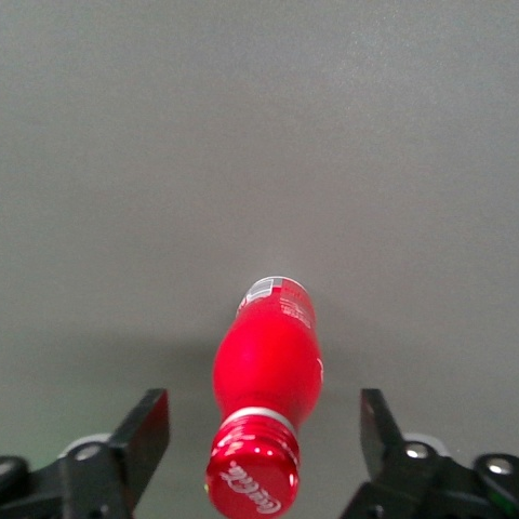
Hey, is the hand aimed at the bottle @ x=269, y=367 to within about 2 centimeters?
Yes
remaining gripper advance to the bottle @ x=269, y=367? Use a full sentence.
Looking down the gripper's axis, the fingertips are behind the bottle @ x=269, y=367 by 1.2 centimeters.
